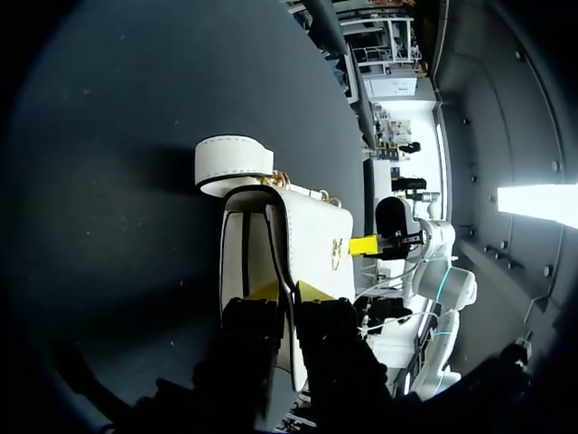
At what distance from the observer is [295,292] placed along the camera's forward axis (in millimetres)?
99

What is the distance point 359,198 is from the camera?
67.2 cm

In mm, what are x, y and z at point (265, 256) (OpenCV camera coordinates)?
(-13, 24, 108)

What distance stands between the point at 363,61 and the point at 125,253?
477.0 cm

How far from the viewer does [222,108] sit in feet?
0.368

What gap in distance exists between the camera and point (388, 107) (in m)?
4.419

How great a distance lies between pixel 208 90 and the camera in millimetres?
99

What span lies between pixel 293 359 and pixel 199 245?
0.089 m

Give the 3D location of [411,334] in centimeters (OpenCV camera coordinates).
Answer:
(371.4, 362.5, 404.2)

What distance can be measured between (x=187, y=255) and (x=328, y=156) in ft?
0.920

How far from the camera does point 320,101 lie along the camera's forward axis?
11.34 inches

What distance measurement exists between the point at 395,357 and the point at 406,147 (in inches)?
248.24

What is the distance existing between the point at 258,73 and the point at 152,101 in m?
0.113

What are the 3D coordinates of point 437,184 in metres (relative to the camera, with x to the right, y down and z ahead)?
(4.236, -0.859, 4.182)

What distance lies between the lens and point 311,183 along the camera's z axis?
0.808ft

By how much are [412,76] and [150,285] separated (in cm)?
559.0

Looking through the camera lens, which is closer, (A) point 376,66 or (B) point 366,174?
(B) point 366,174

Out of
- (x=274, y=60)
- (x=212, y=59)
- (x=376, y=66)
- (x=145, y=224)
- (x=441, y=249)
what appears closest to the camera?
(x=145, y=224)

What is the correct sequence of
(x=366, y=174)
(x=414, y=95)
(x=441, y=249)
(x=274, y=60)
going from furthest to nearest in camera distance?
(x=414, y=95)
(x=366, y=174)
(x=441, y=249)
(x=274, y=60)

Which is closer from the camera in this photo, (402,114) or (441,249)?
(441,249)

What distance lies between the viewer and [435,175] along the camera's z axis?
418.4 centimetres

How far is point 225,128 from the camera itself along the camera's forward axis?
0.117 meters

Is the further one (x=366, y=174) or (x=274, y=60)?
(x=366, y=174)
